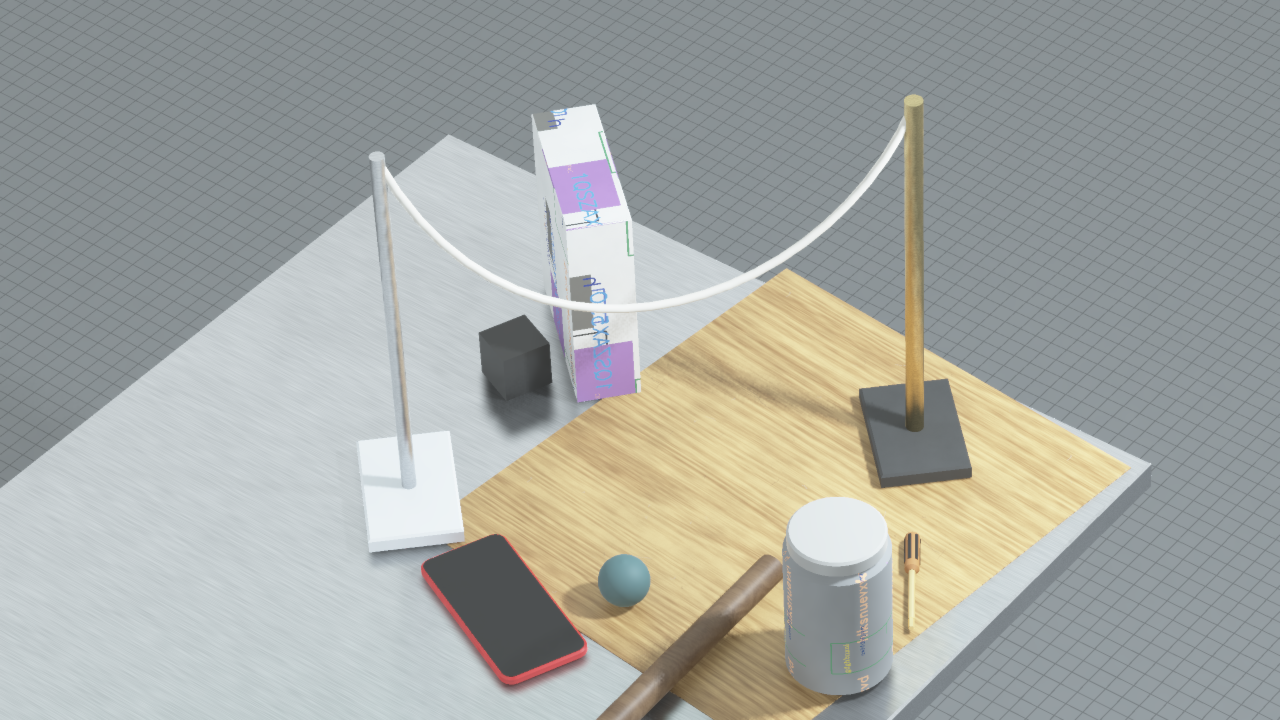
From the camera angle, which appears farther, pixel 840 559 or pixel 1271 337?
pixel 1271 337

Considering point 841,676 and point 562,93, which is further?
point 562,93

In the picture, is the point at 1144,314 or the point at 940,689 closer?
the point at 940,689

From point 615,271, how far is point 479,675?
0.38m

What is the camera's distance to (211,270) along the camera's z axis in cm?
521.7

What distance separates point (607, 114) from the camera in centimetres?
539.9

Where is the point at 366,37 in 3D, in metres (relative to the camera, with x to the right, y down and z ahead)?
(-0.321, -0.379, 5.528)

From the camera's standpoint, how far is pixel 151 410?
13.199 feet

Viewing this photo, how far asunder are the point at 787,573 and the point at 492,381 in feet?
1.50

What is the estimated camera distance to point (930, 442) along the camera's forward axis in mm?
3928

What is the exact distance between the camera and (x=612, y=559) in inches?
149.59

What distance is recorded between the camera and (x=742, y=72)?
544.8cm

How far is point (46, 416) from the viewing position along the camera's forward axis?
16.546ft

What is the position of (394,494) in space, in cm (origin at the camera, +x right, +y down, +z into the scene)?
(-20.4, 11.2, 390.6)

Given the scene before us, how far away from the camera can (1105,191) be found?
5.26 meters

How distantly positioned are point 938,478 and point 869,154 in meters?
1.45

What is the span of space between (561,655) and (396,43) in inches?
73.54
